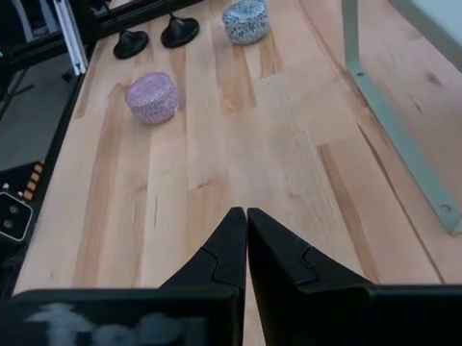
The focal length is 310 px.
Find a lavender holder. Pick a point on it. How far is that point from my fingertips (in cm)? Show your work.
Where the fingertips would meet: pixel (252, 224), depth ≈ 10.9 cm
Lavender holder: pixel (151, 95), depth ≈ 36.6 cm
Ahead = object depth - fingertip depth = 36.6 - 10.9 = 25.7 cm
Right of the fingertips ≈ -9.4 cm
Down from the fingertips ≈ -10.8 cm
Straight-line distance = √(ahead² + right² + down²) = √(25.7² + (-9.4)² + (-10.8)²) = 29.4 cm
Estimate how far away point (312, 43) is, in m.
0.398
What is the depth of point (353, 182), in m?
0.265
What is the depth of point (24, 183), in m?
1.797
